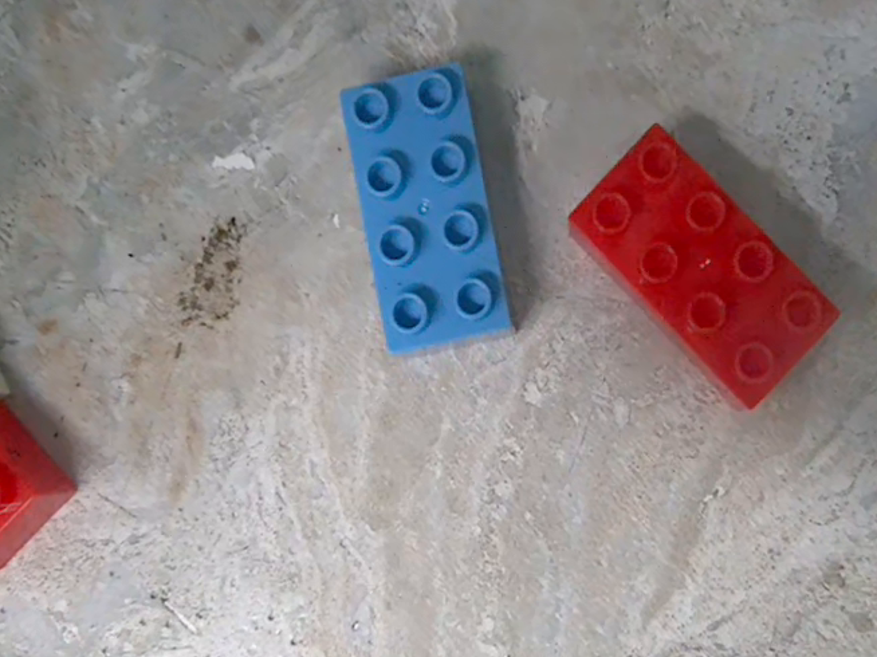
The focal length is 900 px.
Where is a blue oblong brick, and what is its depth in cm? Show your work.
Location: (428, 213)
Opposite edges: (399, 75), (452, 344)
Span in pixels = sqrt((452 - 399)**2 + (344 - 75)**2) = 274 px
Real span ~ 6.4 cm
Depth = focal length * real span / span in pixels = 900 * 6.4 / 274 = 21.0 cm
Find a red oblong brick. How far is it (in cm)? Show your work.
Location: (706, 267)
Opposite edges: (609, 171), (797, 365)
Span in pixels = sqrt((797 - 609)**2 + (365 - 171)**2) = 270 px
Real span ~ 6.3 cm
Depth = focal length * real span / span in pixels = 900 * 6.3 / 270 = 21.0 cm
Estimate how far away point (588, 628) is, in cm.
23.7
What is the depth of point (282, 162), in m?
0.245
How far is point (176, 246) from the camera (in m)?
0.246
